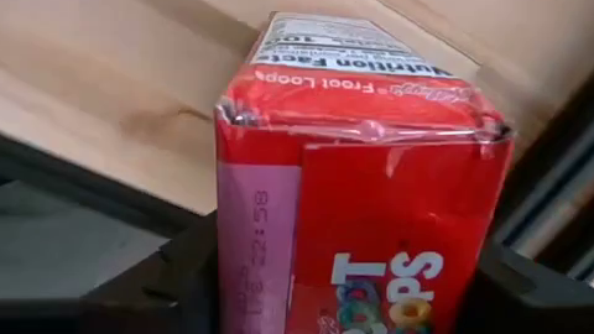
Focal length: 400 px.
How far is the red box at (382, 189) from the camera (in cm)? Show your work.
Physical span ≈ 4.2 cm
Opposite edges: (218, 189), (500, 189)
Span in the image = 500 - 218 = 282 px
Depth = focal length · physical span / span in the image = 400 · 4.2 / 282 = 6.0 cm
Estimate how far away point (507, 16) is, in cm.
17.1
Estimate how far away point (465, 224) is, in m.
0.06
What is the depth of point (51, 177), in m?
0.19
